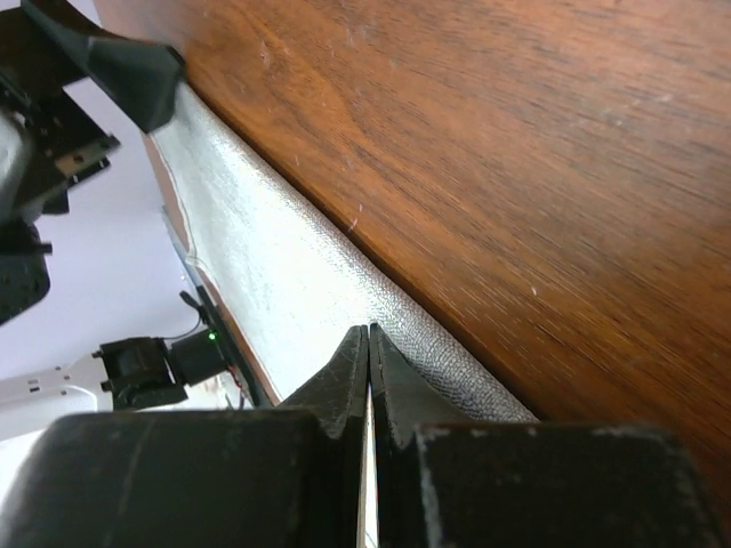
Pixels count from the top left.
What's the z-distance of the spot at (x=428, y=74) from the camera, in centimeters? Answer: 8.7 centimeters.
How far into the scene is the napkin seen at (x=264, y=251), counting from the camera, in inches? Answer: 9.5 inches.
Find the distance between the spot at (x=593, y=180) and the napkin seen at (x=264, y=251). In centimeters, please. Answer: 19.7 centimeters.
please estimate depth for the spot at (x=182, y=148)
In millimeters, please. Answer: 332 millimeters.
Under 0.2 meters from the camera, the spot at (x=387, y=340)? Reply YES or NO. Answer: YES.
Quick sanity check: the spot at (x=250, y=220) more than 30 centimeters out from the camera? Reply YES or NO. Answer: NO.
